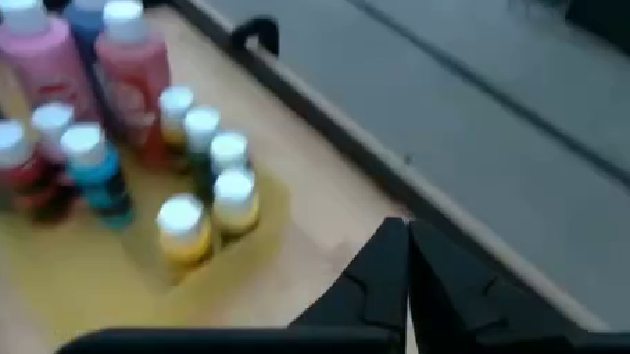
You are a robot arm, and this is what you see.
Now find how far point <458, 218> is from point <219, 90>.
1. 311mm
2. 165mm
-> 1. 311mm
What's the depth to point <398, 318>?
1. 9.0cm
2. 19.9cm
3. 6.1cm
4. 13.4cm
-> 3. 6.1cm
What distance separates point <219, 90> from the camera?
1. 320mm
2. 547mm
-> 2. 547mm
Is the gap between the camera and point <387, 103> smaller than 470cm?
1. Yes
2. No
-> 1. Yes
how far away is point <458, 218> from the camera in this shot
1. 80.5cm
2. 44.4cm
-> 2. 44.4cm
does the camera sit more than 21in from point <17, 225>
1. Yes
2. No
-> 2. No
